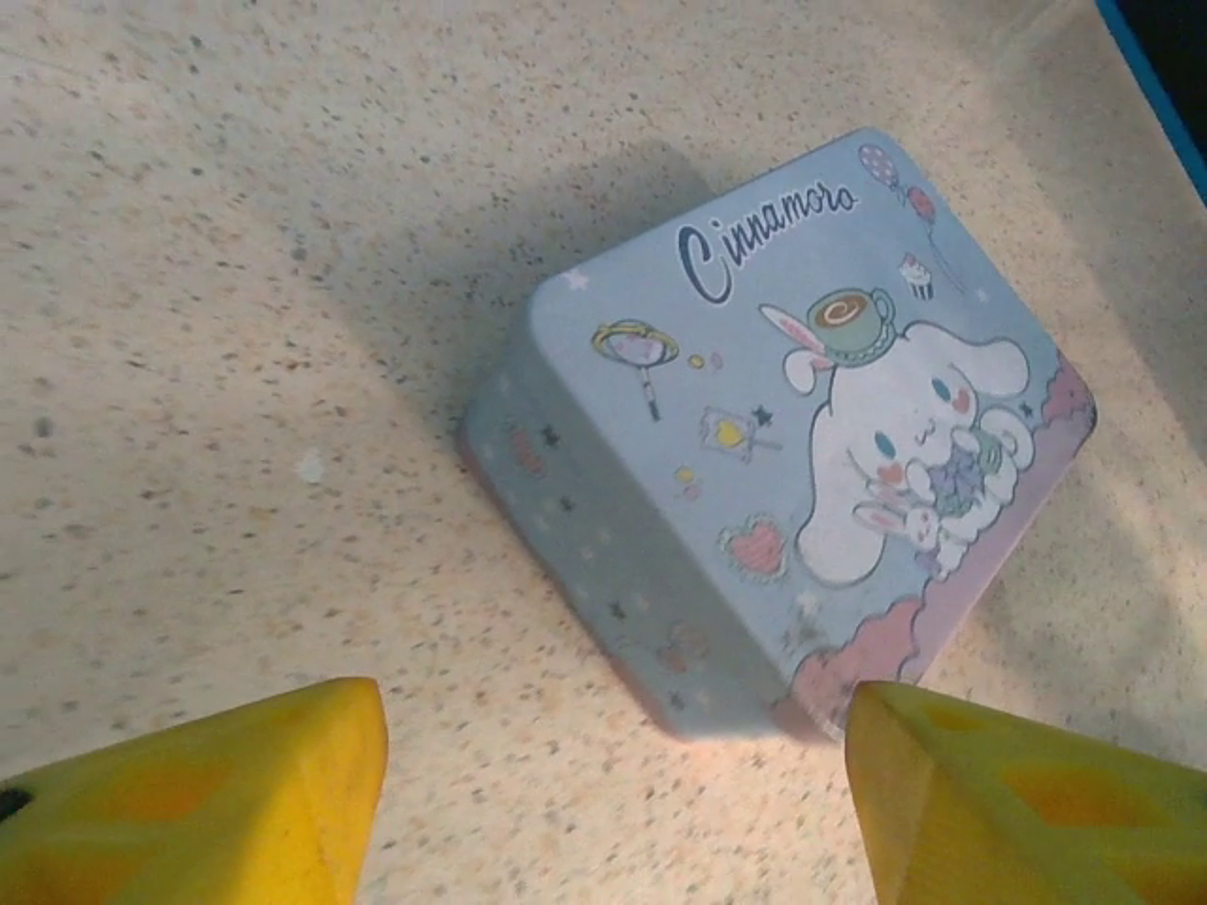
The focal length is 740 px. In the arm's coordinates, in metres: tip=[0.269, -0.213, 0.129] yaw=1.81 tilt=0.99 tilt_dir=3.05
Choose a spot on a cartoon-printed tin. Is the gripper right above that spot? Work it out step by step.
Cartoon-printed tin: pixel (774, 432)
Spot straight below the gripper: (413, 757)
Offset right in the image ≈ 0.064 m
Offset up in the image ≈ 0.073 m
Image right, in the arm's axes = (cos(yaw), sin(yaw)) = (cos(1.81), sin(1.81)) = (-0.237, 0.972)
Image up, in the arm's axes = (-sin(yaw), cos(yaw)) = (-0.972, -0.237)
Move = offset right × image right + offset up × image up = 0.064 × (-0.237, 0.972) + 0.073 × (-0.972, -0.237) = (-0.086, 0.045) m
Goal = tip + move = (0.269, -0.213) + (-0.086, 0.045) = (0.183, -0.168) m
Distance to move = √((-0.086)² + 0.045²) = 0.097 m
Lined up (within 0.02 m)? 0.097 ≥ 0.02, so no
